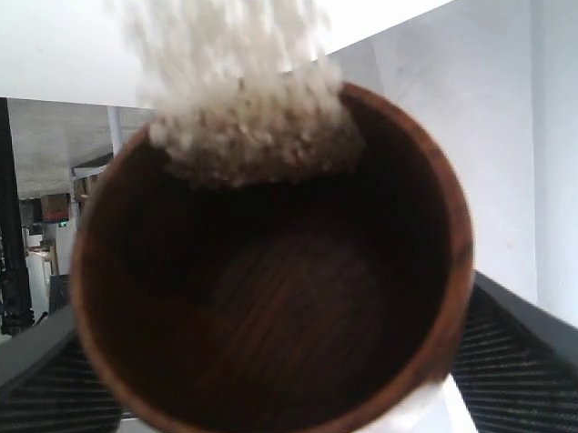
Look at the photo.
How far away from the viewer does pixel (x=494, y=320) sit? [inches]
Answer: Around 3.6 in.
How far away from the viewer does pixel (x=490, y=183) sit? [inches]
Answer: Around 19.8 in.
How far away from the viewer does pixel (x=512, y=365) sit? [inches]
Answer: Around 3.4 in.
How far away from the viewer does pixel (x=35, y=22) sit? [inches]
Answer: Around 11.8 in.
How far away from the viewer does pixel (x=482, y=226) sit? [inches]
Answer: Around 20.4 in.
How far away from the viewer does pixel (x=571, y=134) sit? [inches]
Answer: Around 17.5 in.
